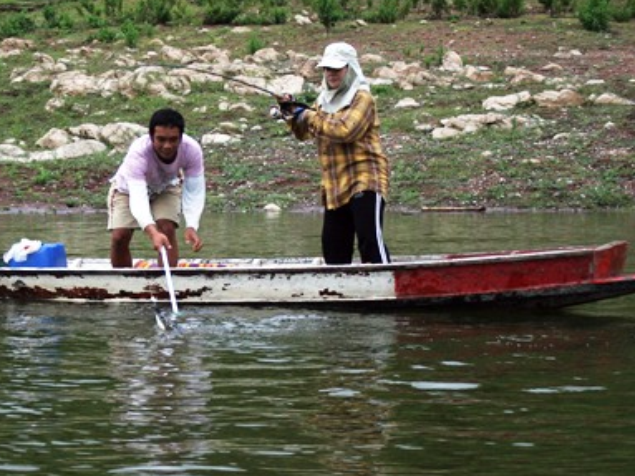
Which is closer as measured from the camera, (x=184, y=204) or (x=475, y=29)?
(x=184, y=204)

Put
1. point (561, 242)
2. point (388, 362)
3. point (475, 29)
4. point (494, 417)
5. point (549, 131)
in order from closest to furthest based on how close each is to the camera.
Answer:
point (494, 417) < point (388, 362) < point (561, 242) < point (549, 131) < point (475, 29)

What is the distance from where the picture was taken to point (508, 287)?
1031 cm

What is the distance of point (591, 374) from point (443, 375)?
2.56 ft

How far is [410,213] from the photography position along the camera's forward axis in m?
19.6

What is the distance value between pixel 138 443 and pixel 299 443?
2.22ft

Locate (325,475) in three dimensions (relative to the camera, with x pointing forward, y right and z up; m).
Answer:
(5.62, 0.03, -0.89)

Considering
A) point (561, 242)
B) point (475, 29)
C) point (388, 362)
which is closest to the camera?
point (388, 362)

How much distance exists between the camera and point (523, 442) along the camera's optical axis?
627 cm

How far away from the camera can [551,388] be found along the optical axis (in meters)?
7.61

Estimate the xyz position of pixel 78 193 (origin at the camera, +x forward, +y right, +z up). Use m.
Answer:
(20.76, -3.32, 0.63)

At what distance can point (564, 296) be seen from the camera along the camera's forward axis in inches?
408

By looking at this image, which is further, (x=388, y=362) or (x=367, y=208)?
(x=367, y=208)

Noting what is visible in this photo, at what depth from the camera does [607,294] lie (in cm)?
1027

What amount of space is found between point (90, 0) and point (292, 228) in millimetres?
14257

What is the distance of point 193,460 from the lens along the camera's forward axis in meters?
5.91

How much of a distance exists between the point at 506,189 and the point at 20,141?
7.38 meters

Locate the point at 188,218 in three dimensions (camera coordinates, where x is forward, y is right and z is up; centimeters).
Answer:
(1087, -94, 15)

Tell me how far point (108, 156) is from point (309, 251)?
776cm

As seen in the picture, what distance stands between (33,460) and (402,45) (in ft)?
67.1

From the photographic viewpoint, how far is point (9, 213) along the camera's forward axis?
20287 millimetres

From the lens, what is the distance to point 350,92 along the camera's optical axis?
10.7 metres

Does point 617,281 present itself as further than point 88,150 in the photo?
No
